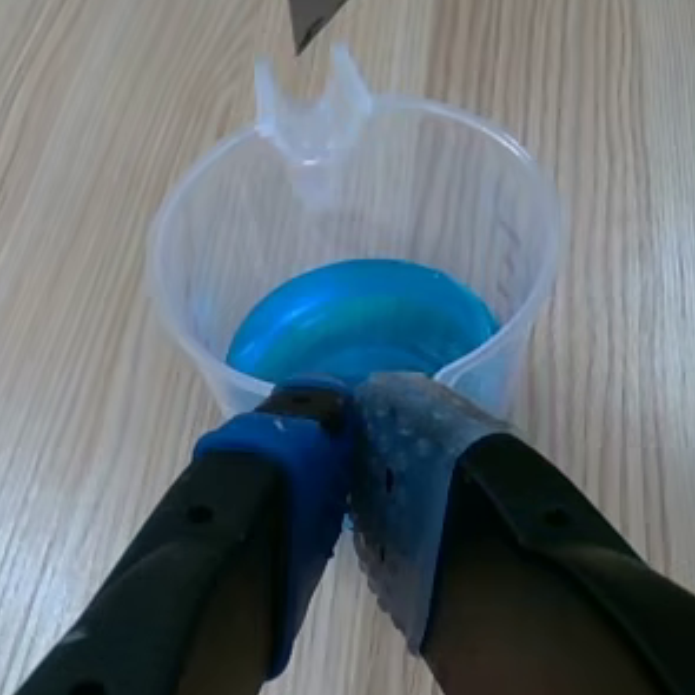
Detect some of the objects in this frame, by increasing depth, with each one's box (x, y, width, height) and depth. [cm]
1. clear plastic cup: [148, 45, 415, 370]; 24.3 cm
2. blue round object: [226, 259, 273, 125]; 26.2 cm

